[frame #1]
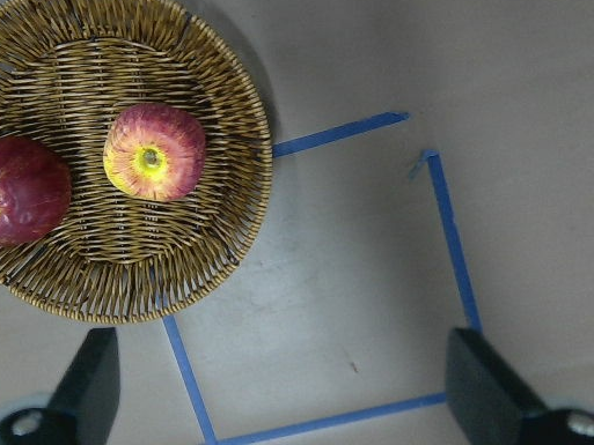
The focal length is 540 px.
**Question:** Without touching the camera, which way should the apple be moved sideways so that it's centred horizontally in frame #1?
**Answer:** Right.

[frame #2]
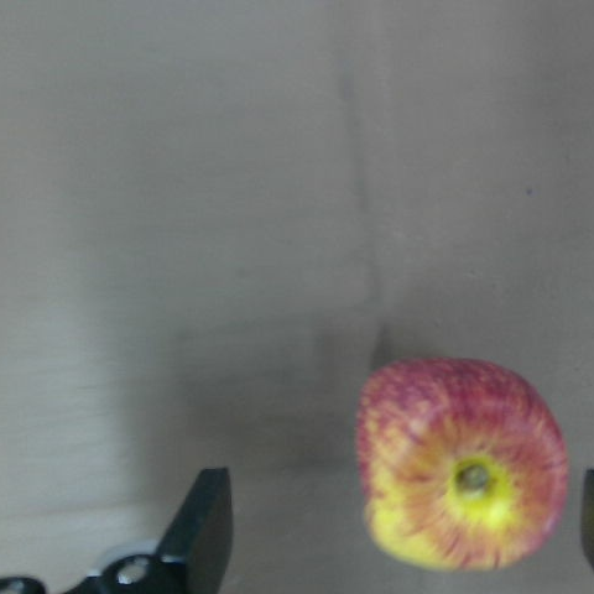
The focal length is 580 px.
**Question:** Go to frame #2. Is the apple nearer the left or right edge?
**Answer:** Right.

